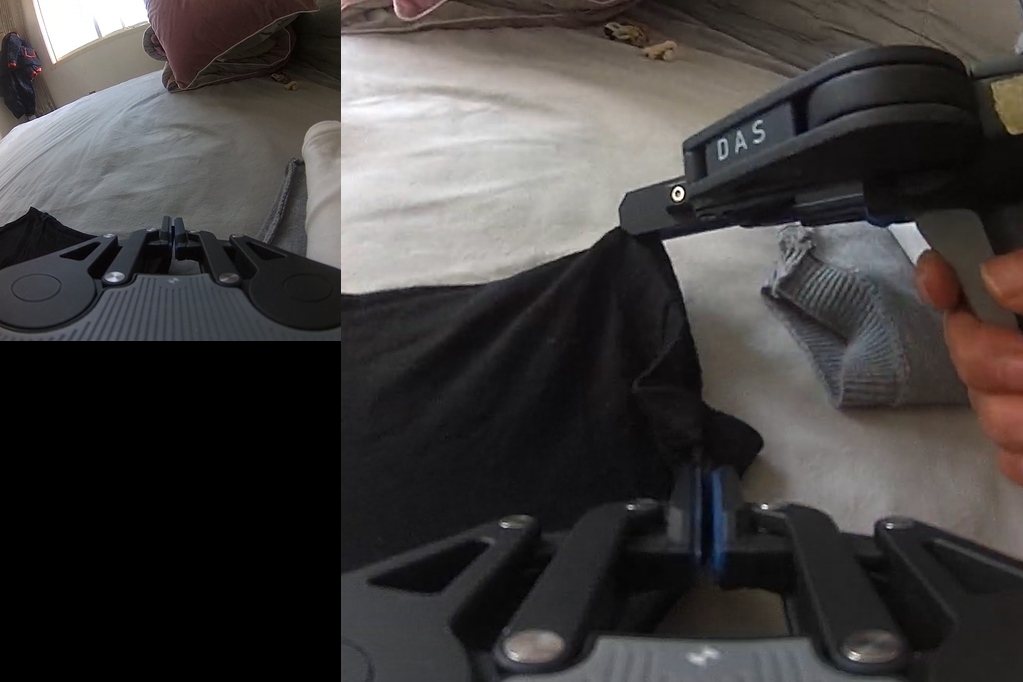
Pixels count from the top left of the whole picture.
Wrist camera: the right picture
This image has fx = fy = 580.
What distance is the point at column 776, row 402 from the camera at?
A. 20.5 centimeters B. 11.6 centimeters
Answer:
A.
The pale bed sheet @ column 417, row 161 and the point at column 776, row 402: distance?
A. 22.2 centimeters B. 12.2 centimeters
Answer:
A.
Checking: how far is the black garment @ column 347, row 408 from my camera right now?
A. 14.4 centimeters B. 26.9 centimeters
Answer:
A.
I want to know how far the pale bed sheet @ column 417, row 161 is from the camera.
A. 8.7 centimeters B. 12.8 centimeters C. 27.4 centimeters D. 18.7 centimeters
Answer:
C.
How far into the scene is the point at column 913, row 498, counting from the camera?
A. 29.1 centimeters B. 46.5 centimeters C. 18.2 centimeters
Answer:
C.
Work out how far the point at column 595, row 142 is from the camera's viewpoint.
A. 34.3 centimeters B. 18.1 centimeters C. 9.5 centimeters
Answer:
A.
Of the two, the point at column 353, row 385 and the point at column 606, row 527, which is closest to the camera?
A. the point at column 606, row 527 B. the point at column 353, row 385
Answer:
A.
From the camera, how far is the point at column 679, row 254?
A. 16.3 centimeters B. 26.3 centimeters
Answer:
B.
